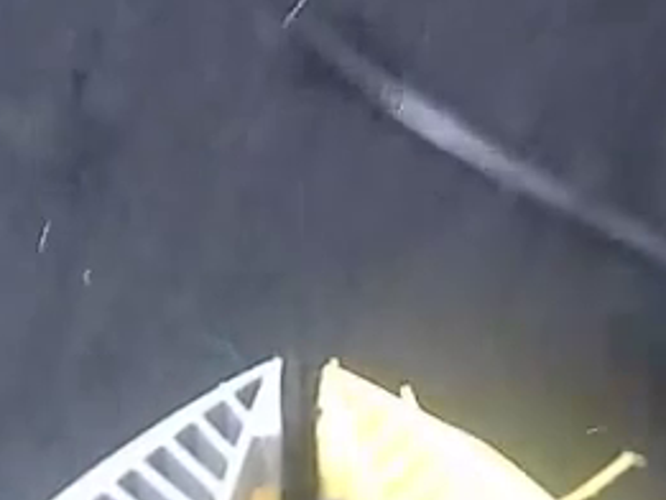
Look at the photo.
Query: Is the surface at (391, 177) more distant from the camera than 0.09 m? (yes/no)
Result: yes
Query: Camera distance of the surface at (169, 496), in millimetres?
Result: The camera is 103 mm from the surface at (169, 496).
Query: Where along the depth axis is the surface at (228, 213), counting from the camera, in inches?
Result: 7.9 in from the camera.
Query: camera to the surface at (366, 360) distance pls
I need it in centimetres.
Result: Somewhere near 19.4 cm.
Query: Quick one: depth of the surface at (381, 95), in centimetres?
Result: It's about 19.6 cm away.
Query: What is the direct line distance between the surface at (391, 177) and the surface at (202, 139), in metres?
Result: It comes to 0.034 m.
